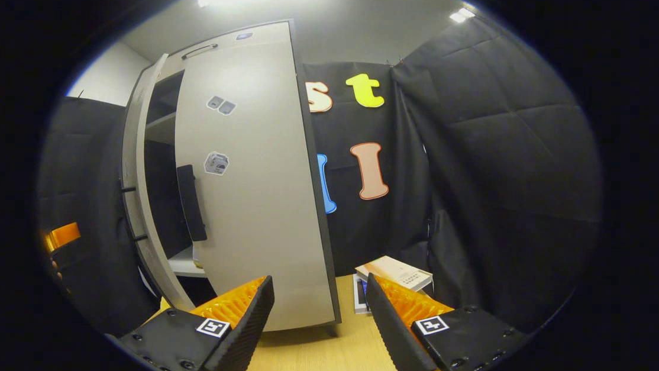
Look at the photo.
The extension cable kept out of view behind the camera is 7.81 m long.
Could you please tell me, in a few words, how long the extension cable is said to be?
7.81 m long
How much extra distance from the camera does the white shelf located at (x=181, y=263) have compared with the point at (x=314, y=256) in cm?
The white shelf located at (x=181, y=263) is 5 cm farther back.
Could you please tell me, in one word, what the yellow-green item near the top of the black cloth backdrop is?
Letter
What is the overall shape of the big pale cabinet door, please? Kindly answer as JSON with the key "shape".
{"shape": "rectangle"}
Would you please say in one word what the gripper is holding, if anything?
Nothing
